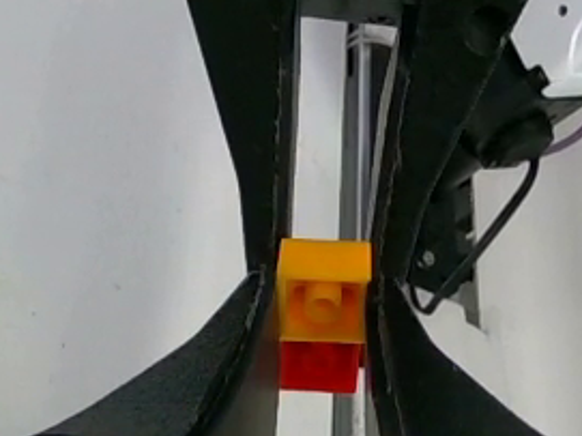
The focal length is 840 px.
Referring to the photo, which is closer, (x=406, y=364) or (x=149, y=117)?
(x=406, y=364)

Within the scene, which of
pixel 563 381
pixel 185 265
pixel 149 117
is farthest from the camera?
pixel 563 381

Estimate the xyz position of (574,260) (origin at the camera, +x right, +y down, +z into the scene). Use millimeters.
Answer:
(238, 36, 691)

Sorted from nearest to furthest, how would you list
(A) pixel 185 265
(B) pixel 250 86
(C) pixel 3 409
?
(B) pixel 250 86, (C) pixel 3 409, (A) pixel 185 265

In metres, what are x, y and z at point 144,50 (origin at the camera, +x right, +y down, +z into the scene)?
(-0.089, -0.103, 0.521)

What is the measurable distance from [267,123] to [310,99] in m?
0.45

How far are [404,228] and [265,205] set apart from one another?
0.086ft

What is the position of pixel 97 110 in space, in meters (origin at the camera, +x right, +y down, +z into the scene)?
(-0.108, -0.061, 0.482)

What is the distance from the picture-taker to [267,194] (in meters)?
0.15

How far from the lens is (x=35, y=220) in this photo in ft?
1.42

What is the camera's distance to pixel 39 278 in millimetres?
419

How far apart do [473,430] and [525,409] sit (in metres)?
0.54

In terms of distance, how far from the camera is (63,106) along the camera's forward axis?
0.47 meters

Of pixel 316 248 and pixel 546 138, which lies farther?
pixel 546 138

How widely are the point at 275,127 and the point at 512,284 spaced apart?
1.713 feet

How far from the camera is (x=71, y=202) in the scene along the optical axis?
447 millimetres

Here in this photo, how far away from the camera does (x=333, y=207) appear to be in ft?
1.82

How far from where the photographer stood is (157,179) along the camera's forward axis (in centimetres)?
48.5

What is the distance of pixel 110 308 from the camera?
1.421 feet

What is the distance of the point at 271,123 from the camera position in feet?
0.47

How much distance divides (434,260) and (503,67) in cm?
14.6

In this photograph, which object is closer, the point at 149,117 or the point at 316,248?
the point at 316,248

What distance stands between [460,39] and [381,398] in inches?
2.56
